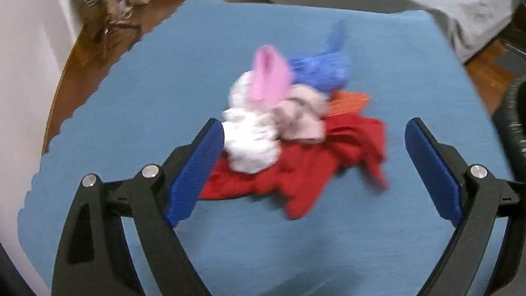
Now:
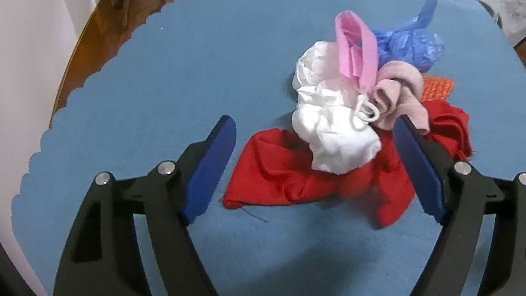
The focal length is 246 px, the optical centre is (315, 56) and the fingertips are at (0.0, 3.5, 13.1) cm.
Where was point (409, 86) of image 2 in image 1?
[308, 104]
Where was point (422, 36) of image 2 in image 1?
[332, 59]
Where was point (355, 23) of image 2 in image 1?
[270, 55]
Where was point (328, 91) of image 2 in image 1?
[242, 112]
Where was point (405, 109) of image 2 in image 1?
[299, 123]
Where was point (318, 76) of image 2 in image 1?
[243, 100]
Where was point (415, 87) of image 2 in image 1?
[312, 105]
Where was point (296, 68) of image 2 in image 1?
[229, 94]
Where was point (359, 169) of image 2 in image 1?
[266, 170]
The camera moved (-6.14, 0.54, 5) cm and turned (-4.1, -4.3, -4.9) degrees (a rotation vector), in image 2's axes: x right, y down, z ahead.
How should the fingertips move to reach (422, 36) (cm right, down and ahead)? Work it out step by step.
Same point in image 1: (332, 59)
Lens distortion: too large to triangulate
Depth ≈ 21.6 cm
Right of the camera ≈ 10.1 cm
Down from the camera ≈ -2.0 cm
Offset = (right, down, depth) − fingertips = (10.1, -2.0, 21.6) − (0.0, 3.5, 13.1) = (10.1, -5.5, 8.5) cm
If I closed now, would that point be between the fingertips? no
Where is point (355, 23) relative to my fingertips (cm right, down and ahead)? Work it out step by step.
Same point in image 1: (270, 55)
Lens distortion: small
Corrected for the turn = (270, 55) rotated by (4.1, 4.3, 4.9) degrees = (290, 34)
Shift in x = 290 − 355 = -65 px
Pixels from centre = 290 − 315 = -25 px
Depth = (focal length × move right − pixels from centre × move ahead) ÷ shift = (246 × (-6.14) − (-25) × 5) ÷ (-65) = (-1510.44 − (-125)) ÷ (-65) = -1385.44 ÷ (-65) = 21.3 cm
Right of the camera = (x − centre x) × depth ÷ focal length = (355 − 315) × 21.3 ÷ 246 = 3.5 cm
Down from the camera = (y − centre y) × depth ÷ focal length = (23 − 56) × 21.3 ÷ 246 = -2.9 cm
Offset = (right, down, depth) − fingertips = (3.5, -2.9, 21.3) − (0.0, 3.5, 13.1) = (3.5, -6.4, 8.2) cm
If I closed now, would that point be between the fingertips? no
